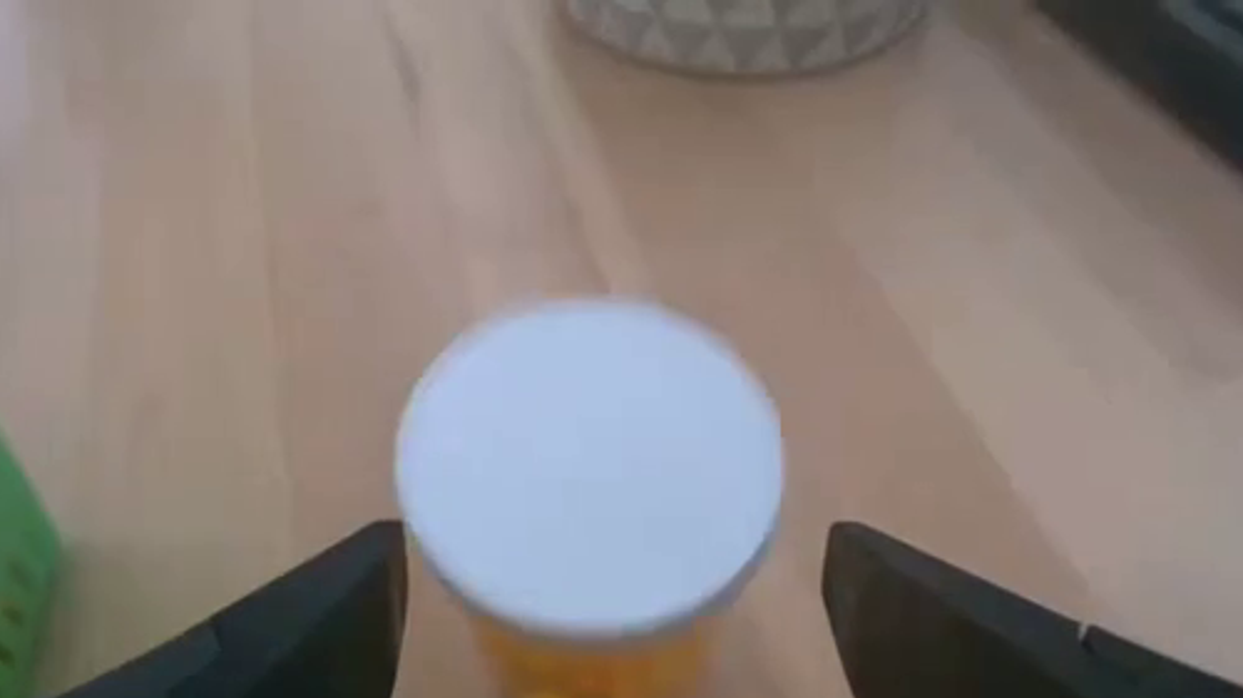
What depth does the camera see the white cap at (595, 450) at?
3.6 in.
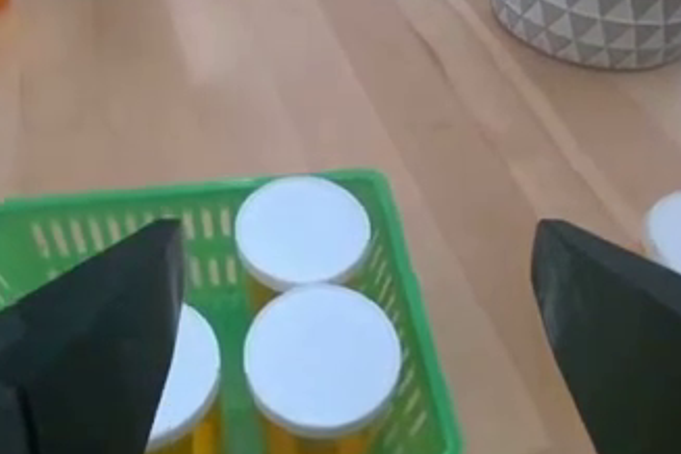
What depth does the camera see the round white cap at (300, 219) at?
8.9 in.
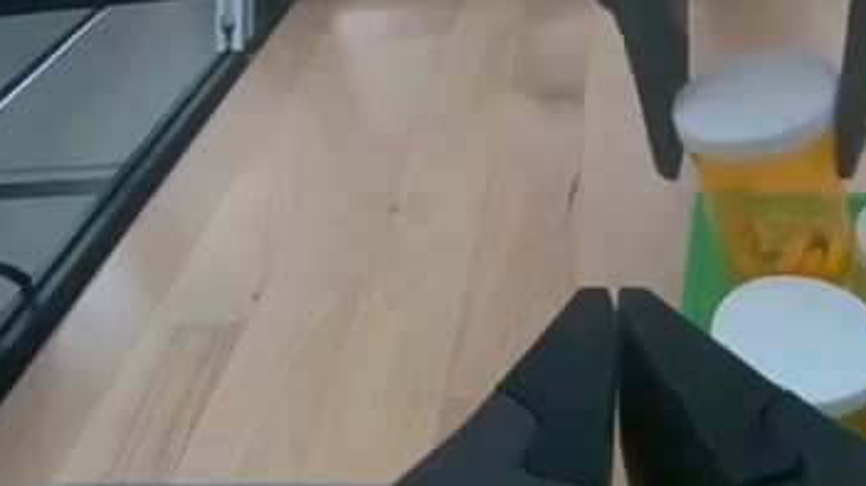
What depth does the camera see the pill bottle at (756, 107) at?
8.6 in.
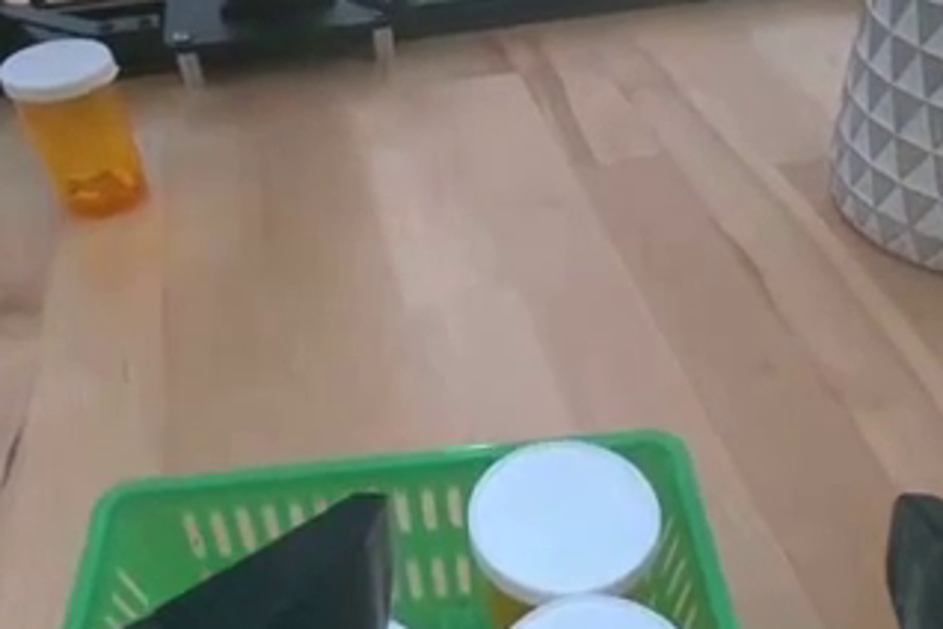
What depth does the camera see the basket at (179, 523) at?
9.8 in.
